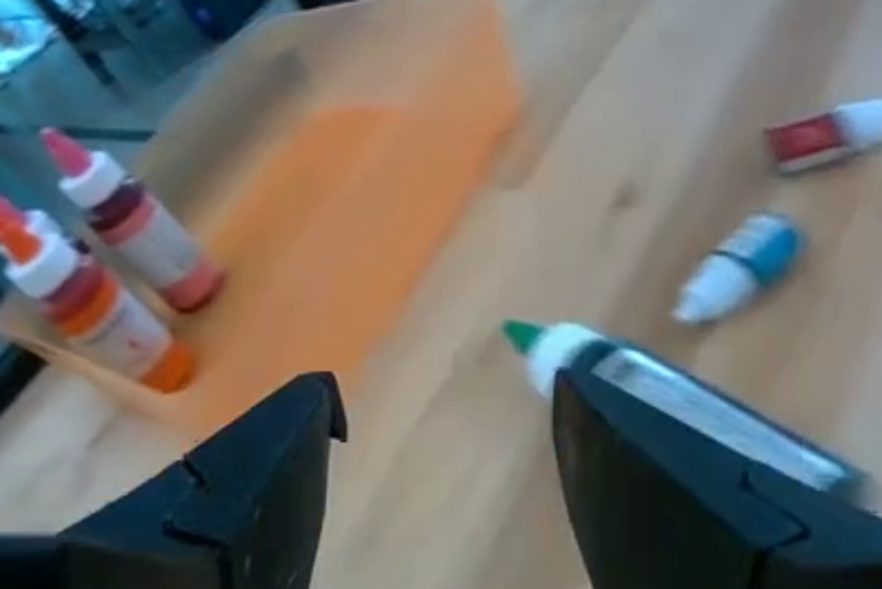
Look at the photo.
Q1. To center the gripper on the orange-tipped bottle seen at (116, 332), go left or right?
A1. Left, no doubt.

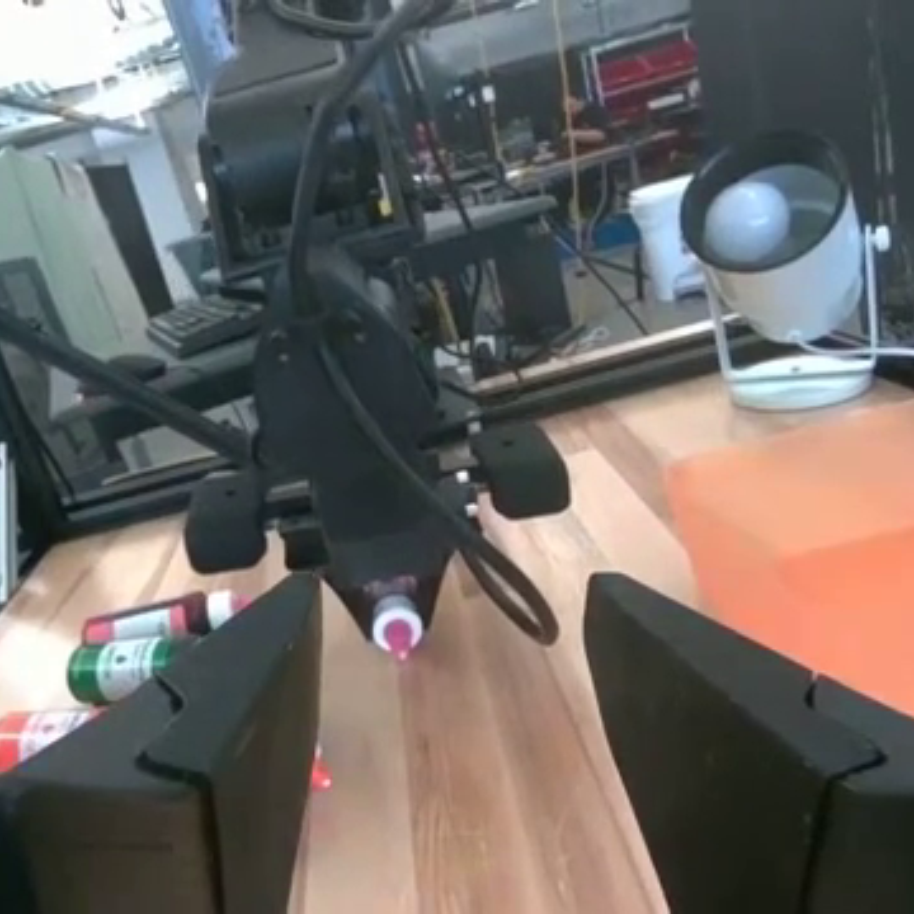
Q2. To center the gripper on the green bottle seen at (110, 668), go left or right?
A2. Left, no doubt.

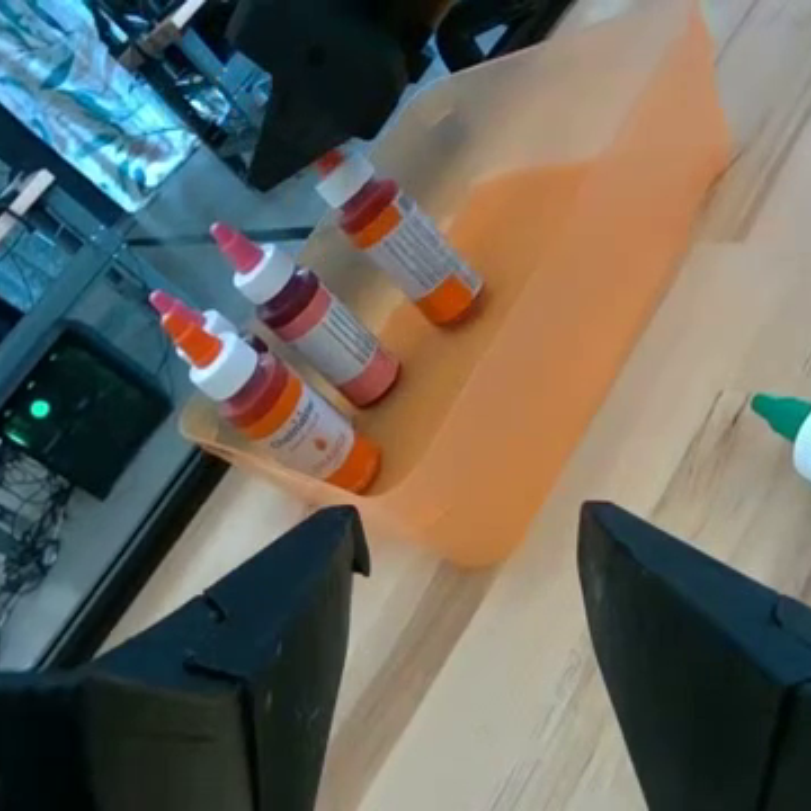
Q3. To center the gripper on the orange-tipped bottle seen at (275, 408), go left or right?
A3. Left, no doubt.

